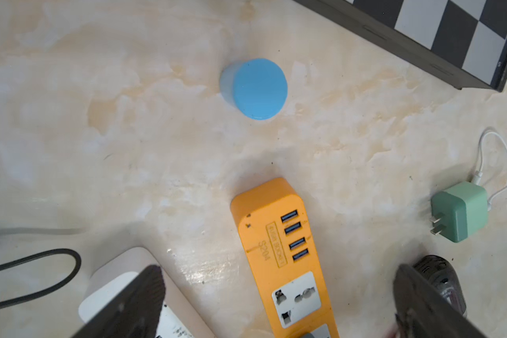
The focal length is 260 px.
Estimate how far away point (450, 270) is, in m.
0.260
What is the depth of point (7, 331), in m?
0.168
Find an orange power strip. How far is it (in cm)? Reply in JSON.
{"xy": [269, 211], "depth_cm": 17.9}
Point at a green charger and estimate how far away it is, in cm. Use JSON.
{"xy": [460, 203], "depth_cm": 25.1}
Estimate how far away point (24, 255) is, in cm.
16.4
